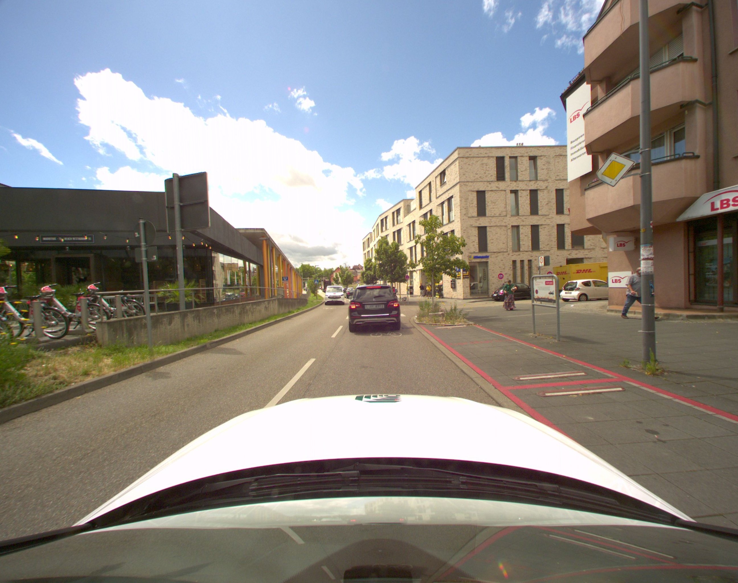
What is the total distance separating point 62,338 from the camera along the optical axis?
5.69 metres

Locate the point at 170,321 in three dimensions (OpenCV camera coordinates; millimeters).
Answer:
(-5819, 901, 7886)

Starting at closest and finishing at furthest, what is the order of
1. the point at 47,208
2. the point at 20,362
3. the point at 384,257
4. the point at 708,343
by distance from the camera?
the point at 20,362 → the point at 708,343 → the point at 47,208 → the point at 384,257

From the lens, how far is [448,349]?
6.79 m

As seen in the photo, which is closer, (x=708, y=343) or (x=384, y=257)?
(x=708, y=343)

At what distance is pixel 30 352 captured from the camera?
3.95 metres

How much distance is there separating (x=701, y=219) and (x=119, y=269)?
78.7 ft

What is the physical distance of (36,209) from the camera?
9.27 metres

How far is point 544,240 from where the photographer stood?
26.9 m

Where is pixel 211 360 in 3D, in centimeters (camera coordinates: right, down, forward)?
(-366, 156, 622)

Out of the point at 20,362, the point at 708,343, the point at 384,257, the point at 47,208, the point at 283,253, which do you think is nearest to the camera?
the point at 20,362

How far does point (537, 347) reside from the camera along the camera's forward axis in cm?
620

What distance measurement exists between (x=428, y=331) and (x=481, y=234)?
807 inches

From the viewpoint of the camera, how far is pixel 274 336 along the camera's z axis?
9.22m

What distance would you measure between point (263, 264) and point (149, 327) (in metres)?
18.1

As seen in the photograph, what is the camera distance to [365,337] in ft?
28.7

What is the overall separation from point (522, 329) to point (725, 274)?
608cm

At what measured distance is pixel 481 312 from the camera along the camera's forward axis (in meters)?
14.0

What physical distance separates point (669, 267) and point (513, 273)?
58.7 feet

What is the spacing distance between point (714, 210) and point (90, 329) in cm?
1626

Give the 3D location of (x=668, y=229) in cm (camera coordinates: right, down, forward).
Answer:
(992, -200, 931)

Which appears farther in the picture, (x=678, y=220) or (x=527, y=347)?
(x=678, y=220)

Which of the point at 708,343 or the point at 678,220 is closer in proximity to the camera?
the point at 708,343
